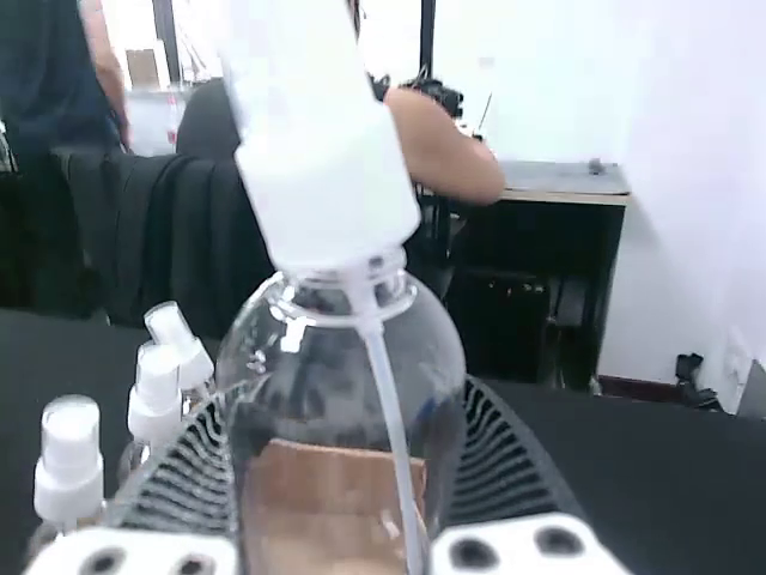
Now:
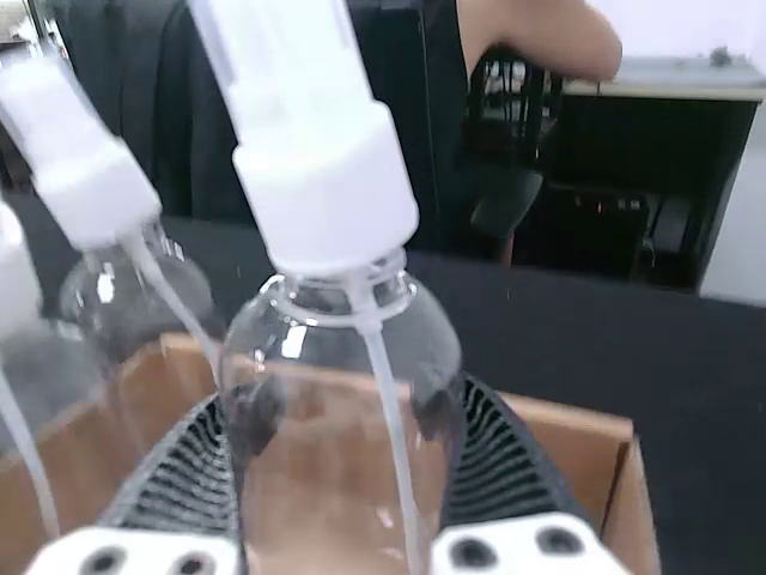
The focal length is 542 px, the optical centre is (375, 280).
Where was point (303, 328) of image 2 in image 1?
moved
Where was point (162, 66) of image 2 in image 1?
[151, 214]
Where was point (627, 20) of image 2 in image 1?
[520, 139]
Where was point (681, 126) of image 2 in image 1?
[568, 224]
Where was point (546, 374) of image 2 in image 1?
hidden
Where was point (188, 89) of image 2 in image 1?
[170, 229]
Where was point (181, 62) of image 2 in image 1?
[166, 211]
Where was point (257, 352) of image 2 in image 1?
moved
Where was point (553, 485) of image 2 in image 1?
on the gripper
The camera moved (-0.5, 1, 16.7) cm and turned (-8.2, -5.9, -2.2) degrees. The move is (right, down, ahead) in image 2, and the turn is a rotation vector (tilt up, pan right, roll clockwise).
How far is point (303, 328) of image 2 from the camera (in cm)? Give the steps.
Same point in image 1: it moved, so can't triangulate
Depth ≈ 9.7 cm
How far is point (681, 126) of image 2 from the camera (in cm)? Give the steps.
Same point in image 1: (568, 224)
Lens distortion: small
Without the rotation = (568, 224) rotated by (8.2, 5.9, 2.2) degrees = (643, 149)
Shift in x = 643 - 681 = -38 px
Pixels from centre = 643 - 375 = 268 px
Depth = (focal length * move right - pixels from centre * move ahead) / shift = (542 * (-0.5) - 268 * 16.7) / (-38) = (-271 - 4475.6) / (-38) = -4746.6 / (-38) = 124.9 cm
